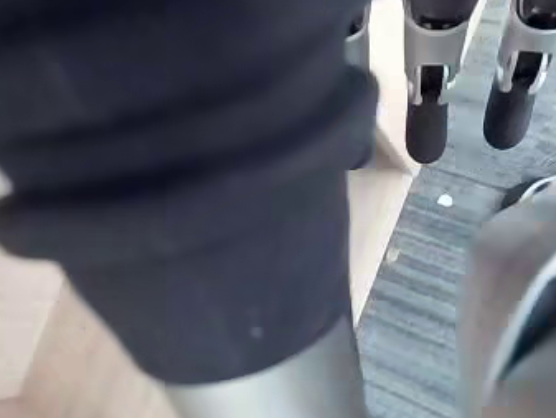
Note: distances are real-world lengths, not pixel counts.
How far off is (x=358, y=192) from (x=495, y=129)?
349 millimetres

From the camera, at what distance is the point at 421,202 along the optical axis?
569 millimetres

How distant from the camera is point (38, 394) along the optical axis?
641 millimetres

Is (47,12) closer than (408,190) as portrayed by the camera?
Yes

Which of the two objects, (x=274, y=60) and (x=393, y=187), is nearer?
(x=274, y=60)

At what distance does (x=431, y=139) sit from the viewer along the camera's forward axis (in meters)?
0.21

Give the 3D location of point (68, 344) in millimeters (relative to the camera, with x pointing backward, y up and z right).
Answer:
(-638, -165, -249)

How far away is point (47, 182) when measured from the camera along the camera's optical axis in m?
0.06

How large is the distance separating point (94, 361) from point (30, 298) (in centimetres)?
10.5

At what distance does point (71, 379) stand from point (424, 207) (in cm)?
46.4

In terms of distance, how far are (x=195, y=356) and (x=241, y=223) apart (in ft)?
0.06

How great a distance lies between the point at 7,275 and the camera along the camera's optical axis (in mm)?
604

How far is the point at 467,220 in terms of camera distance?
0.54 metres

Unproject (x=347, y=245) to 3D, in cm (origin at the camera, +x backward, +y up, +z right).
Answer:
(-6.6, -0.5, 0.9)

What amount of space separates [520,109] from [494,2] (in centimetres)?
48.5

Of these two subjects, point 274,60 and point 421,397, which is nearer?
point 274,60

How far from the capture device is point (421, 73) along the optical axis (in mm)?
180

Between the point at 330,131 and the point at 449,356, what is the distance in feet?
1.71

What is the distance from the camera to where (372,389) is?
1.787ft

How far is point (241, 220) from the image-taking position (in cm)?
5.5

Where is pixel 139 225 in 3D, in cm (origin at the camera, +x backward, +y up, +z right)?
(-5.4, -0.2, -1.4)
